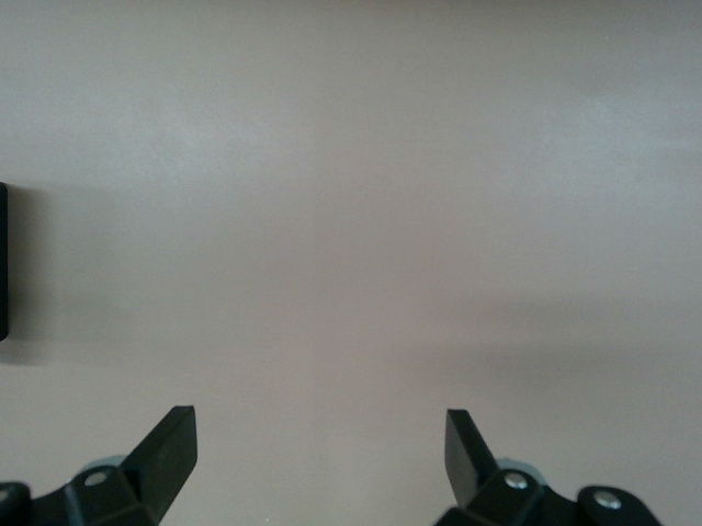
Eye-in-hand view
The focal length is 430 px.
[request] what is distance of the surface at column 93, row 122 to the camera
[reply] 55.3 cm.
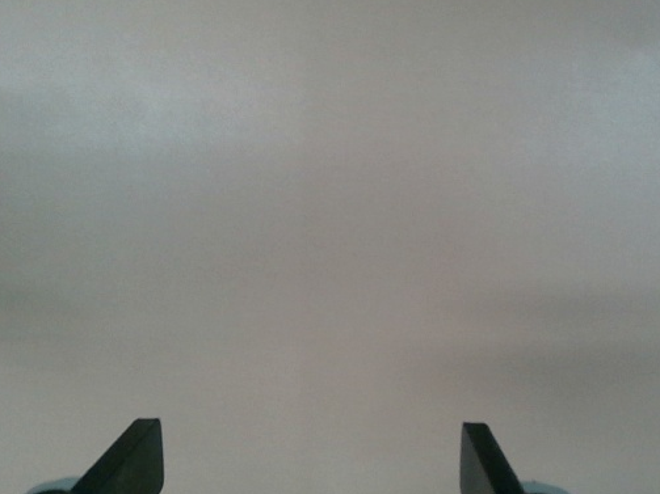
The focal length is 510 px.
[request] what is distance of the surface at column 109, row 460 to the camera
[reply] 12.6 cm.
